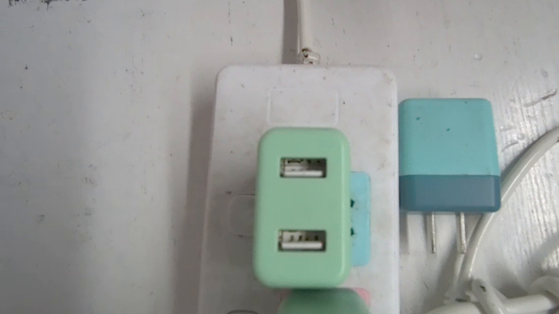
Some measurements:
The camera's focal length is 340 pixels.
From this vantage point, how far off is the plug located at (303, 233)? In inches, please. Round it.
About 4 inches
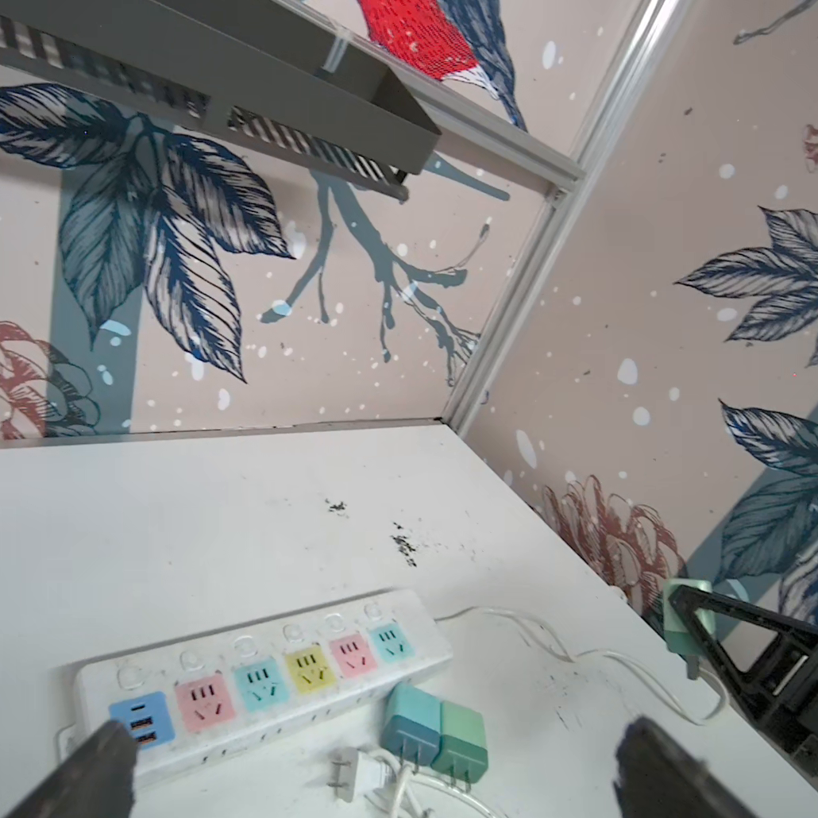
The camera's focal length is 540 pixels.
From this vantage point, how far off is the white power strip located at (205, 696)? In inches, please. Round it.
About 15 inches
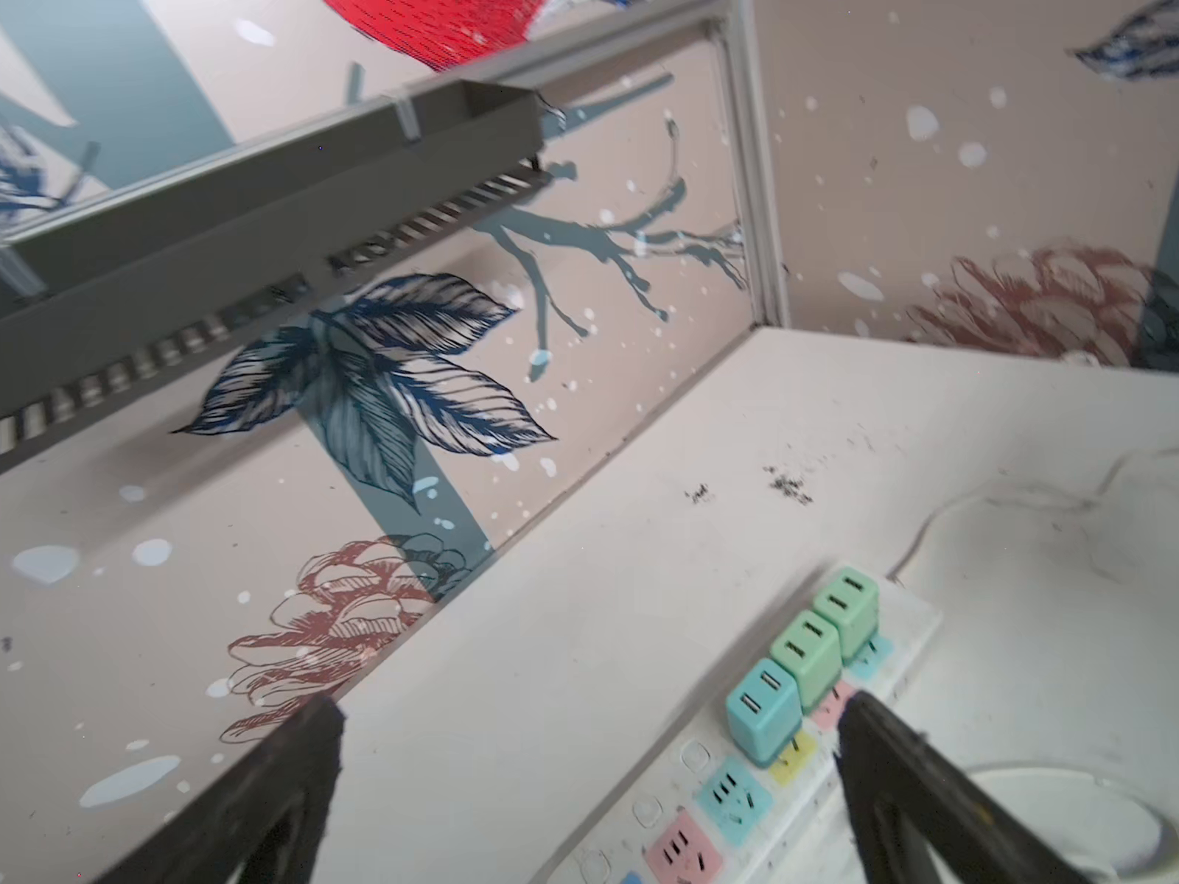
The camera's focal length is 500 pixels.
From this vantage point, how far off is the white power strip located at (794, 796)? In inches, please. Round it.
About 11 inches
